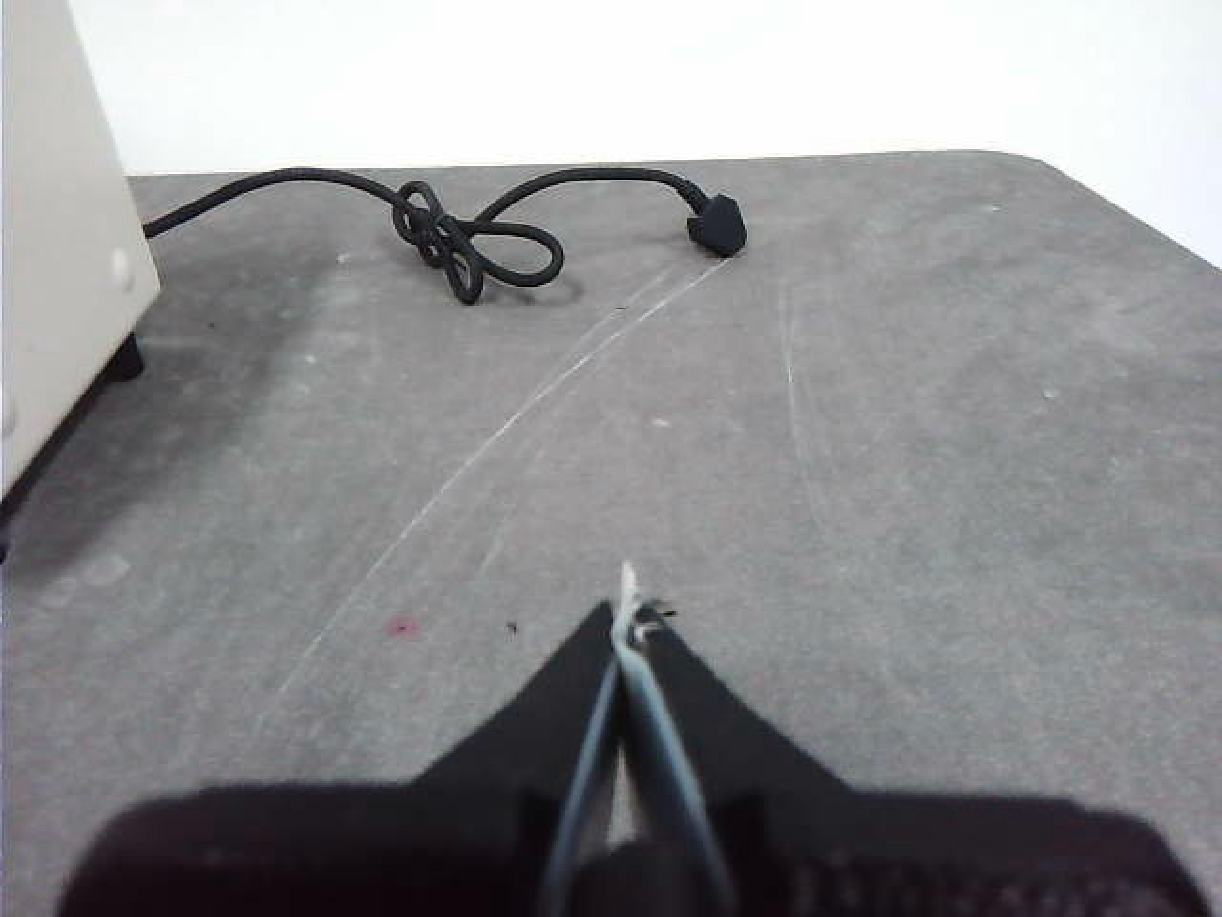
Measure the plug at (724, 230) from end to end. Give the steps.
Actual size: about 3.6 cm
Opposite edges: (701, 207), (742, 247)
Apparent size = sqrt((742 - 701)^2 + (247 - 207)^2) = 57 px
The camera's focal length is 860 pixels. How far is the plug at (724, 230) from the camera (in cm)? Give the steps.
Depth = focal length * actual size / apparent size = 860 * 3.6 / 57 = 54.3 cm
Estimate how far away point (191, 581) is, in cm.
30.0
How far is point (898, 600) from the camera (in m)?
0.293
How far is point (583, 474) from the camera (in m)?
0.354
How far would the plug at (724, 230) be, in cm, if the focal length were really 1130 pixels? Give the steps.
Depth = focal length * actual size / apparent size = 1130 * 3.6 / 57 = 71.4 cm
